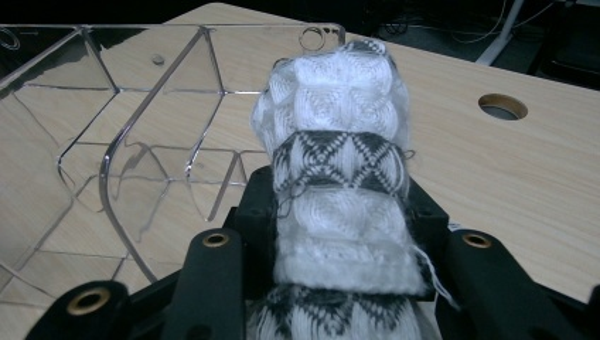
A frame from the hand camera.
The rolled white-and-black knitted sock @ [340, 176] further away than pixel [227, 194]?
No.
